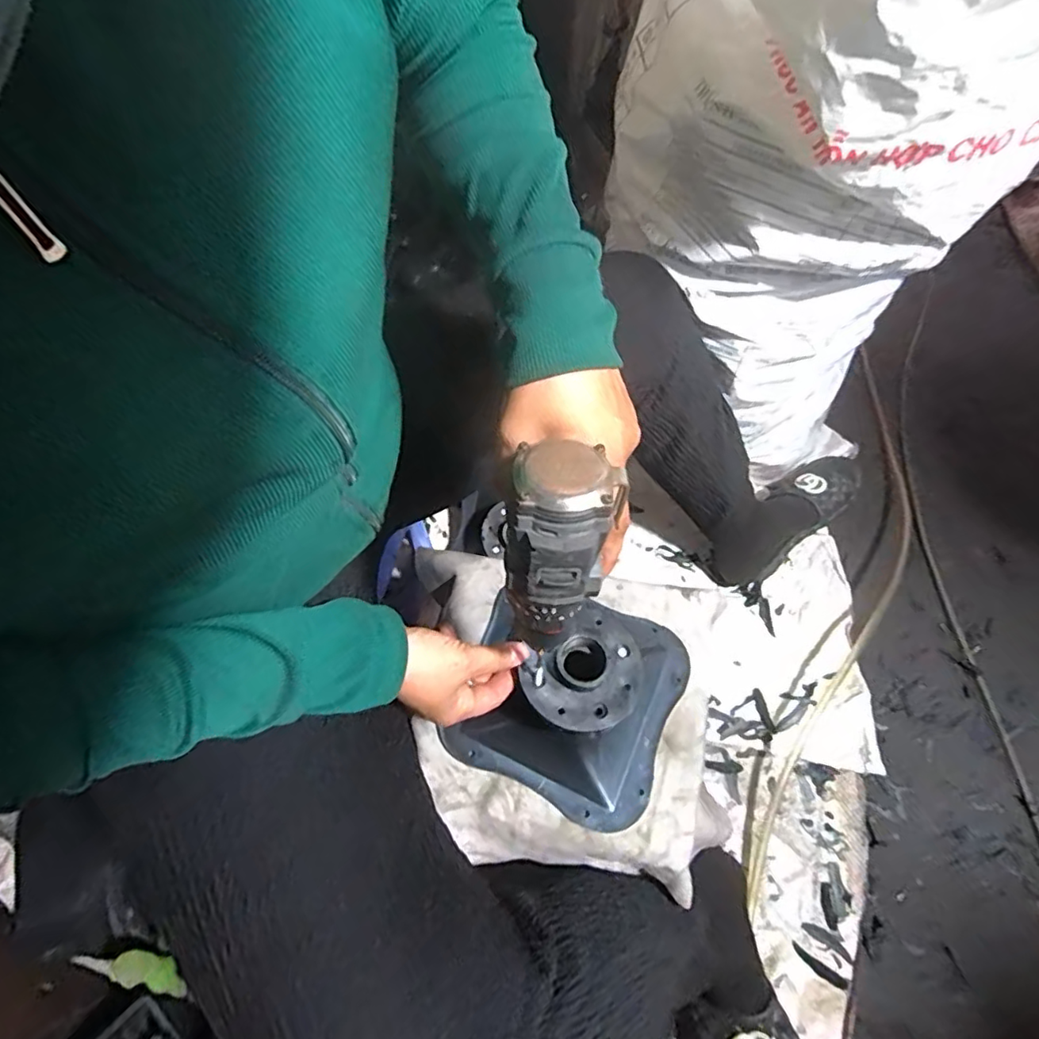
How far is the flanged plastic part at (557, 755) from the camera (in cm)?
48.4
